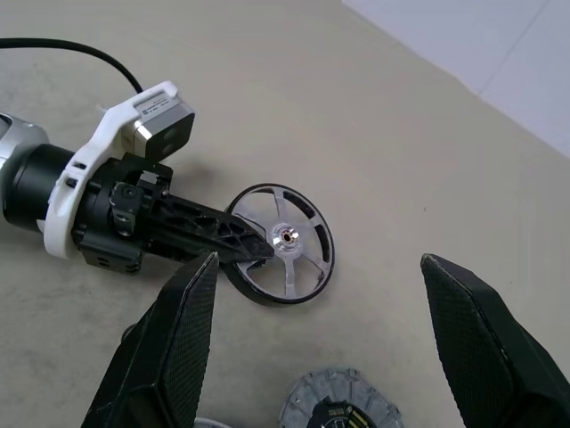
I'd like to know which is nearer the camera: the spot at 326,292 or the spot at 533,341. Looks like the spot at 533,341.
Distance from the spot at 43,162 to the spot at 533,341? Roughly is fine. Just about 0.20 m.
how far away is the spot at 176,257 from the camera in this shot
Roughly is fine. It's 0.21 m away.
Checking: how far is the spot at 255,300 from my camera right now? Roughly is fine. Roughly 0.24 m from the viewpoint.
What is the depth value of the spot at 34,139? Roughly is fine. Roughly 0.18 m from the viewpoint.
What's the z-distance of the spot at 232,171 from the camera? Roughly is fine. Roughly 0.29 m.
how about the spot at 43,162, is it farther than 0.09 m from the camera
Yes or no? Yes
